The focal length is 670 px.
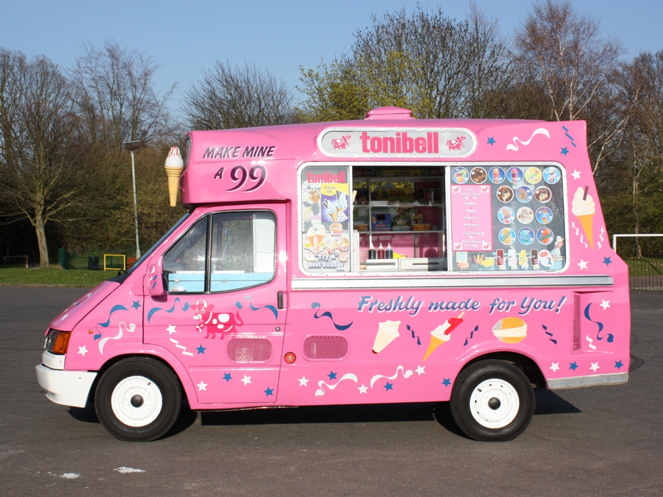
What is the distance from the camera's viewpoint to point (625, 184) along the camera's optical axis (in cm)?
3598

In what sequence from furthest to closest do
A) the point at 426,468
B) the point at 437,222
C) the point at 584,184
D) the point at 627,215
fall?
1. the point at 627,215
2. the point at 437,222
3. the point at 584,184
4. the point at 426,468

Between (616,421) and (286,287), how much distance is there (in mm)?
3603

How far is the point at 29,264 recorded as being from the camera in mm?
42836

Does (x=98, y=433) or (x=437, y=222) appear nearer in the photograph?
(x=98, y=433)

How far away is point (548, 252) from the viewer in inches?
243

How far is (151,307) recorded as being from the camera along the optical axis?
5.81 metres

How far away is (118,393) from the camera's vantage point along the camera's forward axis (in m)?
5.81

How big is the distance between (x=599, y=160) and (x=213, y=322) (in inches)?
1096

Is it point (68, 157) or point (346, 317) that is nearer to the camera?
point (346, 317)

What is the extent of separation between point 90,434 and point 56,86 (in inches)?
1365

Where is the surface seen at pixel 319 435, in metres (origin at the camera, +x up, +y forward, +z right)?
(-1.74, 6.21, -0.11)

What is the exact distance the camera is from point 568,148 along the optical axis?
6.23 m

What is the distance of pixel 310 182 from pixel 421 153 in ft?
3.47

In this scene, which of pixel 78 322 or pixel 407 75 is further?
pixel 407 75

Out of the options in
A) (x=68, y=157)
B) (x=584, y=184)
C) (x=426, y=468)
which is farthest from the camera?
(x=68, y=157)

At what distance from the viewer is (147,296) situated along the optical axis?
583 centimetres

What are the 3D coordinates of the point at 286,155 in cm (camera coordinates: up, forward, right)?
(84, 602, -41)

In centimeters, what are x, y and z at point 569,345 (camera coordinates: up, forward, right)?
(-88, 610, 216)

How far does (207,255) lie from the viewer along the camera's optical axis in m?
5.97

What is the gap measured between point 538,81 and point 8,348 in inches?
1030

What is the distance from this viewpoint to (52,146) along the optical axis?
118 feet

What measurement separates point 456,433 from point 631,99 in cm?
3236
